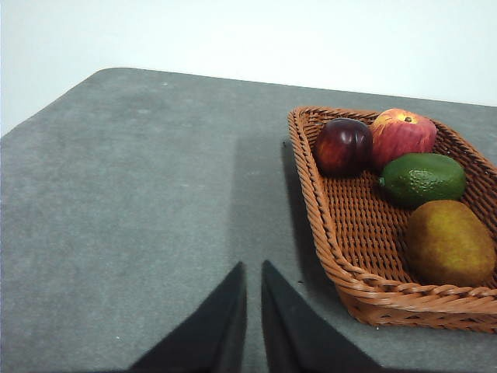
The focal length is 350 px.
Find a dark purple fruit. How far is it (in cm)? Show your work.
Position in the image: (343, 144)
Opposite edges: (343, 118), (343, 176)
Apparent span = 176 − 118 = 58 px
Physical span ≈ 6.4 cm
Depth = focal length × physical span / apparent span = 350 × 6.4 / 58 = 38.6 cm
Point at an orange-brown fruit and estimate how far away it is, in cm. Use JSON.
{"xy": [450, 243], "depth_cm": 25.4}
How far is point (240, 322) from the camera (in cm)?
10.2
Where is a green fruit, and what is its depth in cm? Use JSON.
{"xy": [423, 177], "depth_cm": 33.1}
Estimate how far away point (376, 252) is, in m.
0.302
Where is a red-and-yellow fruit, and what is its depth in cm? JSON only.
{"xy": [403, 134], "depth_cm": 37.1}
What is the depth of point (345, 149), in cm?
37.0
